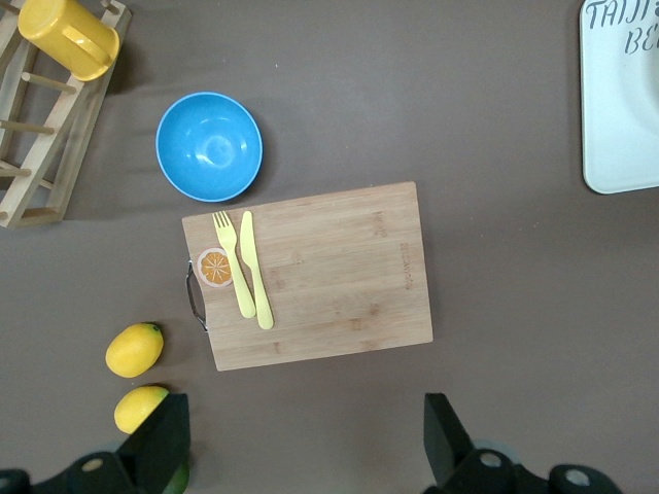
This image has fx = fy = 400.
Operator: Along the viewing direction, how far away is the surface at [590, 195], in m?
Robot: Somewhere near 0.559 m.
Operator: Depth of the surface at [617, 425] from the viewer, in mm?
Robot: That's 627 mm.
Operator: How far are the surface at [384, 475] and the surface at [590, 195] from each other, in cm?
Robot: Just about 53.5 cm.
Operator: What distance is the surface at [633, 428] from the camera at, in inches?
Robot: About 24.7 in.
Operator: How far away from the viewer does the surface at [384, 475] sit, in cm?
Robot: Roughly 64.8 cm from the viewpoint.
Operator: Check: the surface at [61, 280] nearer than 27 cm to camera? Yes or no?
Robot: no
